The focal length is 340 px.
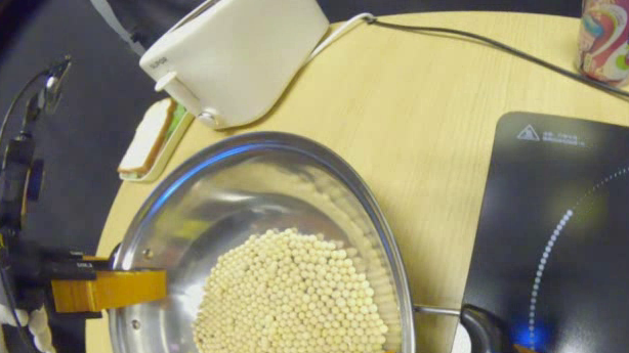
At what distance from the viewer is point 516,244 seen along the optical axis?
0.491 feet

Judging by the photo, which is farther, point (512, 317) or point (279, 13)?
point (279, 13)

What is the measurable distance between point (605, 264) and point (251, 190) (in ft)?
0.80

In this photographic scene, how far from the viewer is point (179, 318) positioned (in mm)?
259

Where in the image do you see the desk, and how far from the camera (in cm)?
(425, 108), 30.0 cm

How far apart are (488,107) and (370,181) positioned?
0.434ft

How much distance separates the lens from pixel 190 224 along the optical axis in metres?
0.27

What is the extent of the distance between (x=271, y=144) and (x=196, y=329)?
0.620 feet

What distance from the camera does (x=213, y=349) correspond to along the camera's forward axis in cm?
23.4

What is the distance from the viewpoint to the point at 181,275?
27.3cm

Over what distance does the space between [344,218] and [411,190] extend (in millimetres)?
78

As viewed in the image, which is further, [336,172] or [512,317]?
[336,172]

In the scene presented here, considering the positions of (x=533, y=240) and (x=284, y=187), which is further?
(x=284, y=187)

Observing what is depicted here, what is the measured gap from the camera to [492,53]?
31.0cm

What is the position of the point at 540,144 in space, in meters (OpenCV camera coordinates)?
(0.140, -0.029, 0.175)

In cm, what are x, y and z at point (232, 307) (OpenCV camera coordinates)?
(-7.5, 11.2, 24.5)

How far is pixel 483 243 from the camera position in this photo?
16.0cm

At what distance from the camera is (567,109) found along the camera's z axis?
0.738ft
